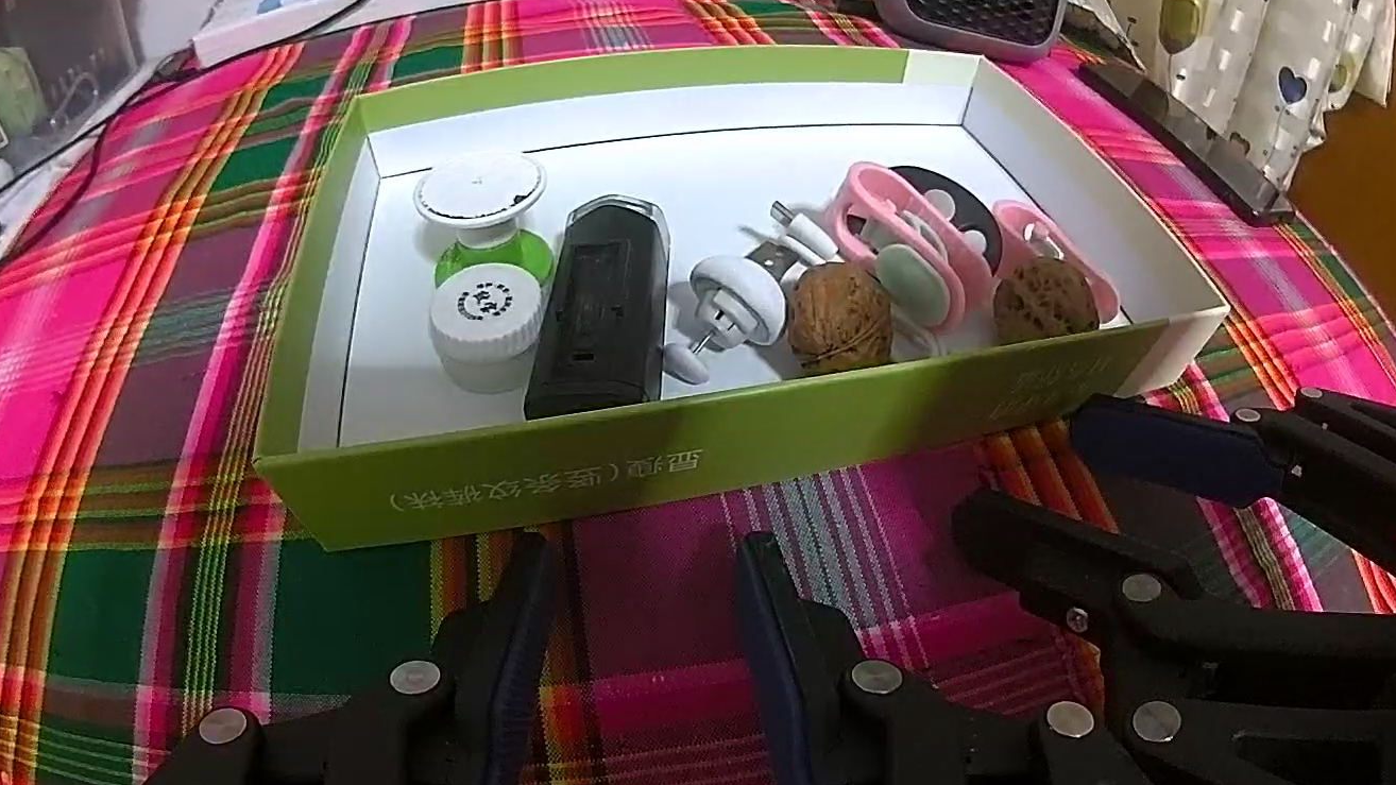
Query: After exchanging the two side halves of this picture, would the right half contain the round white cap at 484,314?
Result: yes
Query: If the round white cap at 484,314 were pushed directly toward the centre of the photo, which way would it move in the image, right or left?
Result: right
